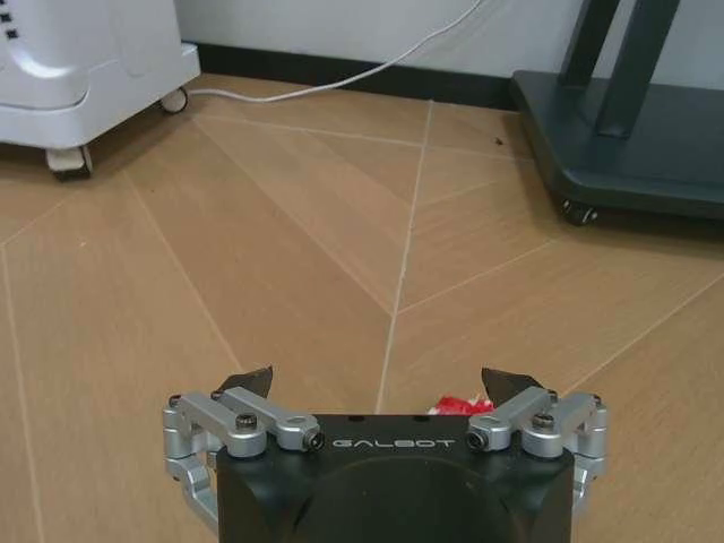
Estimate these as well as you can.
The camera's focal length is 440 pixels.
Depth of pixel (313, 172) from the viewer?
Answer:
0.612 metres
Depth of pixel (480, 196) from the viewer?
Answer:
0.589 metres
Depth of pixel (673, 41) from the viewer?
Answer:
0.747 metres
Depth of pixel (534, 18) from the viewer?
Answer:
0.768 metres
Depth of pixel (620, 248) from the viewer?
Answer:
0.508 metres
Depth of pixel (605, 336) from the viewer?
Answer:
0.396 metres
